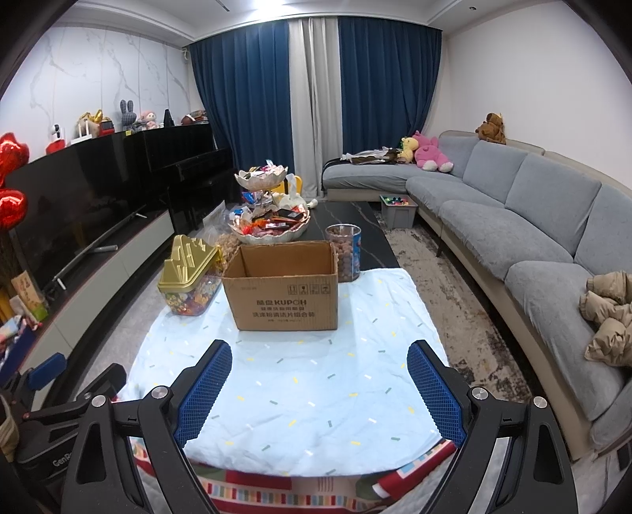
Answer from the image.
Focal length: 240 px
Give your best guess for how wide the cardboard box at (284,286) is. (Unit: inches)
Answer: 8.9 in
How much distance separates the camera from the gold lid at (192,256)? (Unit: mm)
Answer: 586 mm
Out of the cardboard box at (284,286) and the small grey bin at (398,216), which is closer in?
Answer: the cardboard box
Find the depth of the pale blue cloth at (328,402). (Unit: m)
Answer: 0.386 m
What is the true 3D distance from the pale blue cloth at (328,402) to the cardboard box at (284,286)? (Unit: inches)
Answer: 9.1 in
